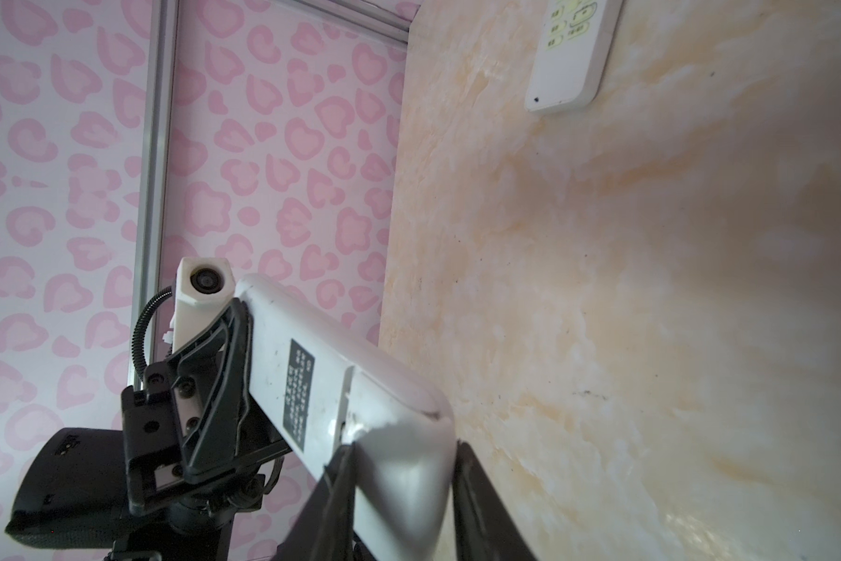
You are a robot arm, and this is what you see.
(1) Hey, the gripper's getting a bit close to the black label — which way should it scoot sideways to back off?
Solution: Right.
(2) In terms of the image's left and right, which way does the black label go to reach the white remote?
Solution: Right.
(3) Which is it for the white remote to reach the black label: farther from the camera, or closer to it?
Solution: Closer.
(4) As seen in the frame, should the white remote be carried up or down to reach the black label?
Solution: Down.
